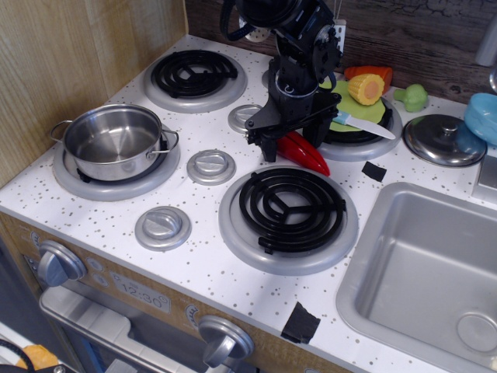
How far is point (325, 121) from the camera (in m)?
0.484
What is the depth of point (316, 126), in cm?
48.9
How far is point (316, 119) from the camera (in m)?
0.488
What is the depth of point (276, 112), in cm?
46.9
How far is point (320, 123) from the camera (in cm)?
48.5
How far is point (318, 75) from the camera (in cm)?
40.3
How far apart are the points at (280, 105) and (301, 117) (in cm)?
2.5
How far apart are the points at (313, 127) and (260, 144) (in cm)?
6.4
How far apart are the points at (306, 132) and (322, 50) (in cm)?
16.1
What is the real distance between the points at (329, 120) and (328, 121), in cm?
0.2
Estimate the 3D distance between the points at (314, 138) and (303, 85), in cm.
10.8
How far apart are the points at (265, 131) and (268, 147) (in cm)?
1.8
